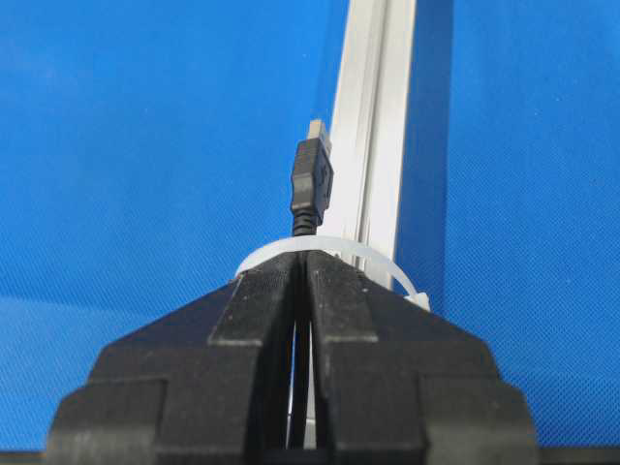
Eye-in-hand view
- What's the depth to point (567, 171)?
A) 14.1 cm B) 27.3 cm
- B
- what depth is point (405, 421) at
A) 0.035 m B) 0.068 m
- B
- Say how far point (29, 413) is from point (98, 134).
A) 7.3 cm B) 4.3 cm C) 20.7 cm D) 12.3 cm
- D
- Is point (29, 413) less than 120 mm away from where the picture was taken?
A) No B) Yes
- A
